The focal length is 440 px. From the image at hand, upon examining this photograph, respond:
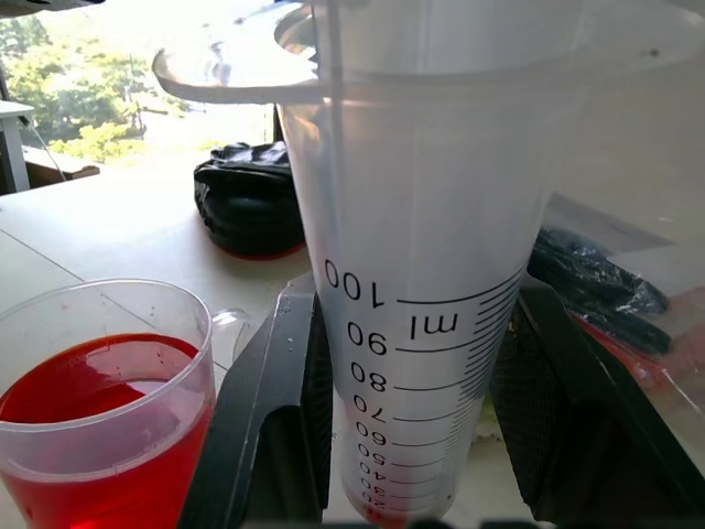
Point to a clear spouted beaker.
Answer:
[105,409]

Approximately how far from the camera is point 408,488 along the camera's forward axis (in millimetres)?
90

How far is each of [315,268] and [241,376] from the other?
0.02 metres

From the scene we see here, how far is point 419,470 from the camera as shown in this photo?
85 millimetres

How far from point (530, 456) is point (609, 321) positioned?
335 mm

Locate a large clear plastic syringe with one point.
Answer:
(424,277)

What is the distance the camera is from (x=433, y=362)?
0.07 meters

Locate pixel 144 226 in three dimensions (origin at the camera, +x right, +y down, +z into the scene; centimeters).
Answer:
(-24.3, -4.4, 52.0)

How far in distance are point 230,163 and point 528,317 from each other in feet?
1.48

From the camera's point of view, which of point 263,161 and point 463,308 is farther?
point 263,161

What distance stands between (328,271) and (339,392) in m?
0.03

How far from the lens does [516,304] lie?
0.07 metres

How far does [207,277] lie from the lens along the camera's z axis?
43.5 centimetres

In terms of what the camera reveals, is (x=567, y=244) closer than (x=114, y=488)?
No

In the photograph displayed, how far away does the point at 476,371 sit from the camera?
2.82 inches

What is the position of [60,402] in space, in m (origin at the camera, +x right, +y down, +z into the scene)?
(-0.140, 0.067, 0.210)

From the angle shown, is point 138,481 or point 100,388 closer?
point 138,481

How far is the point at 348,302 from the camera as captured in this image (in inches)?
2.51

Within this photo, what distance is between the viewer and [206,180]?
18.31 inches
